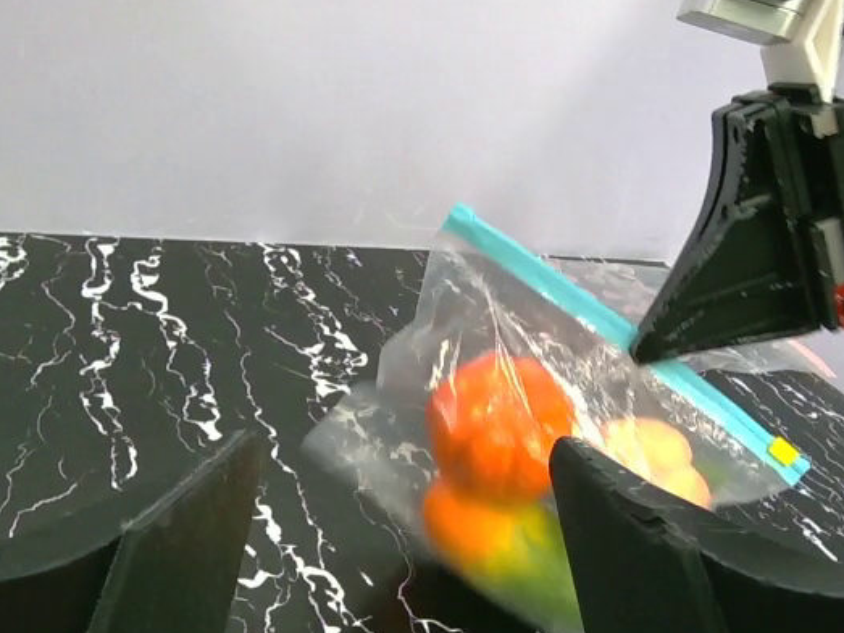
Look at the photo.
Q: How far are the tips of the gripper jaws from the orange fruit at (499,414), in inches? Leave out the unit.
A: 5.8
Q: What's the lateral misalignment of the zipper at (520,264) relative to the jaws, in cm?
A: 5.3 right
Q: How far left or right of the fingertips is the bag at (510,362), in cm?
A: 4.7 right
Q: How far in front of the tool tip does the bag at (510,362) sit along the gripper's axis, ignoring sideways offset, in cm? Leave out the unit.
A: 11.9
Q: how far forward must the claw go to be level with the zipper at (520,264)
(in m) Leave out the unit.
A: 0.160
